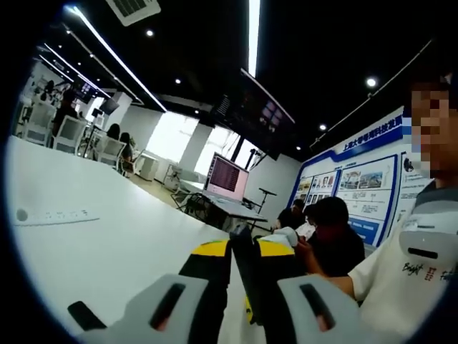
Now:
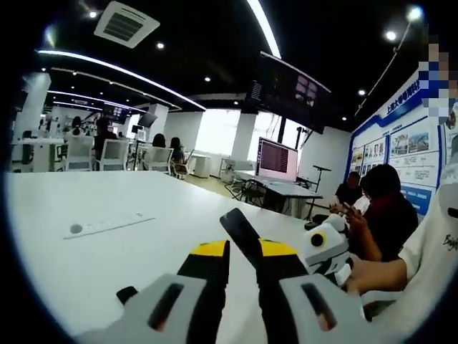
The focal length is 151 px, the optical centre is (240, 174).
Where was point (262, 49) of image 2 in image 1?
[242, 65]
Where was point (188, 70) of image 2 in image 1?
[164, 67]
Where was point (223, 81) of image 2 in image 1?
[192, 87]
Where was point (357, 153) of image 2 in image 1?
[304, 182]
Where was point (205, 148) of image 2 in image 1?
[155, 150]
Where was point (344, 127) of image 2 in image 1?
[296, 156]
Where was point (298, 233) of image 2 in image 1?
hidden
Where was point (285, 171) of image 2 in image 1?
[232, 190]
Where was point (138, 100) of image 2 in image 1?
[107, 83]
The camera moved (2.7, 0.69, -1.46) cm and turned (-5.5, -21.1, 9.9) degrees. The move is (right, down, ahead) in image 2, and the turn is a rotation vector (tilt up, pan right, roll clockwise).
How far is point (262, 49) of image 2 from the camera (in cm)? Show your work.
Same point in image 1: (242, 65)
Lens distortion: too large to triangulate
Depth by eye ≈ 192.9 cm
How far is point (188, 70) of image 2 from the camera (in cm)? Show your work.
Same point in image 1: (164, 67)
Lens distortion: too large to triangulate
Depth by eye ≈ 287.2 cm
